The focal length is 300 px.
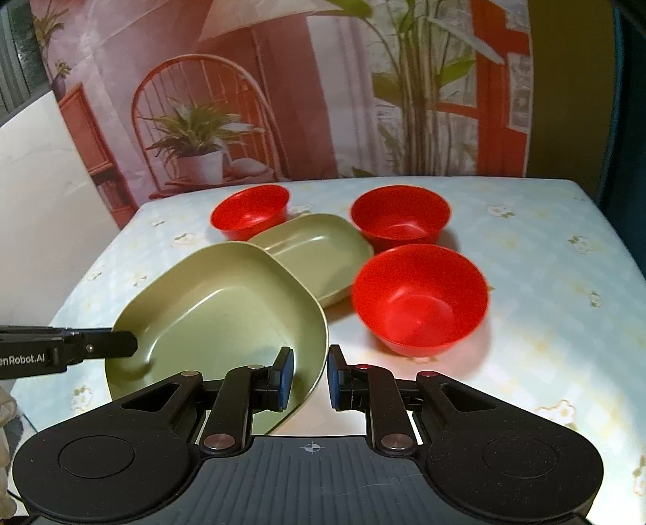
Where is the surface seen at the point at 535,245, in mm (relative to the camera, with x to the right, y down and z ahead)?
(291, -48, 308)

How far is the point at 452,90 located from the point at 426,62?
2.60 inches

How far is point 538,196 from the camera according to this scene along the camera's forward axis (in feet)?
1.248

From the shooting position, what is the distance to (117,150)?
69.4cm

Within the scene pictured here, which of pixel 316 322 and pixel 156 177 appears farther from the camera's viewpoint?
pixel 156 177

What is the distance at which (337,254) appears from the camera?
366mm

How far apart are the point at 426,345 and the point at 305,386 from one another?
15.0cm

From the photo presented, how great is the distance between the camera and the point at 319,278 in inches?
13.60

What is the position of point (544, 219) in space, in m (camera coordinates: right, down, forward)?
(0.342, -0.091, 0.338)

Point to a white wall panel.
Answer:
(45,182)

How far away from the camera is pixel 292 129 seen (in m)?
0.562

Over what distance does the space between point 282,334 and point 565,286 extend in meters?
0.318

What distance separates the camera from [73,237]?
0.903 meters

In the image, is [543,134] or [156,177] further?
[156,177]

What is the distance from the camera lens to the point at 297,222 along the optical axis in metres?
0.392

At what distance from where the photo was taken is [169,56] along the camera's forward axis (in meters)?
0.467

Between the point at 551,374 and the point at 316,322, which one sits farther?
the point at 551,374

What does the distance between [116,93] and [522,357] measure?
95.5 cm
